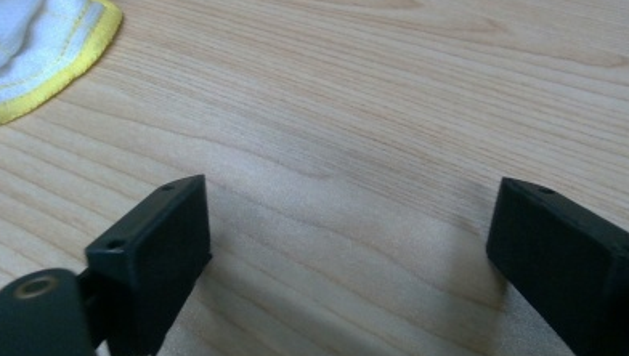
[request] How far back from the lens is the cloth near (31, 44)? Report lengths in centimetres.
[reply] 13.2 cm.
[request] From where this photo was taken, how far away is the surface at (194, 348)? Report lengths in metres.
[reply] 0.088 m.
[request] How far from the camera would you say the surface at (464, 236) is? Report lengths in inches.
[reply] 4.0 in.
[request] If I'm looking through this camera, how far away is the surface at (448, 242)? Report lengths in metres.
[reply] 0.102 m.
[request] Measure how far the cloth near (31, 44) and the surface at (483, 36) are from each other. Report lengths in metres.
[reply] 0.177 m.
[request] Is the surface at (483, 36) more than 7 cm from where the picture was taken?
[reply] Yes.
